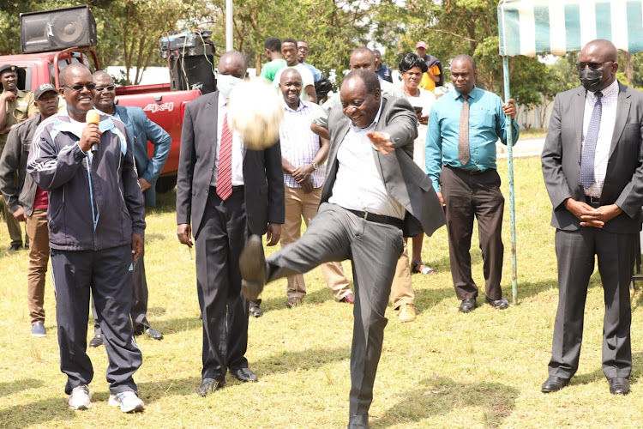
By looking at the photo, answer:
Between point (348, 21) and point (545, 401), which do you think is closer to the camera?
point (545, 401)

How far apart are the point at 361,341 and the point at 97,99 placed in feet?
11.3

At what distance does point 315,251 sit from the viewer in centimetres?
478

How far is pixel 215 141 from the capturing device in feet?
18.9

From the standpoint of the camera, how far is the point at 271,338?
7.33 metres

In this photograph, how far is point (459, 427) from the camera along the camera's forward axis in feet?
16.7

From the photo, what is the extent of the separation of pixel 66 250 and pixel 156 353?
5.99ft

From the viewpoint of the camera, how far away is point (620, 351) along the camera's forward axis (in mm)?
5578

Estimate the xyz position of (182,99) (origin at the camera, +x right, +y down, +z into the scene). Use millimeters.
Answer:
(-2277, -1871, 13203)

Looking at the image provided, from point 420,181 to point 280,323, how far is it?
3247mm

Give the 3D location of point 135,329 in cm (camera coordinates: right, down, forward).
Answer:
(-174, 108, 757)

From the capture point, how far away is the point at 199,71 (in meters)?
15.1

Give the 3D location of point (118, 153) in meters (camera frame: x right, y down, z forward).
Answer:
(-1.39, -0.42, 5.54)

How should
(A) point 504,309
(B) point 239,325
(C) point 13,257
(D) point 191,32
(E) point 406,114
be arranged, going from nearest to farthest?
(E) point 406,114, (B) point 239,325, (A) point 504,309, (C) point 13,257, (D) point 191,32

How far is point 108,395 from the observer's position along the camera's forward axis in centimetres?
589

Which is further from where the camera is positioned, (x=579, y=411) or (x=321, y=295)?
(x=321, y=295)

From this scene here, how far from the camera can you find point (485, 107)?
7785 mm

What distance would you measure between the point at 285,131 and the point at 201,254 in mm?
2651

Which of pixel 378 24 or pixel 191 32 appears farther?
pixel 378 24

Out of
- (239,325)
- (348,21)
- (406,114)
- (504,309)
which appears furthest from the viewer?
(348,21)

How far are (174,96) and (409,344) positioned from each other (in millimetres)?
7596

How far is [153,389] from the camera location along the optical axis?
6027 millimetres

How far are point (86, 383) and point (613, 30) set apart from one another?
5.48m
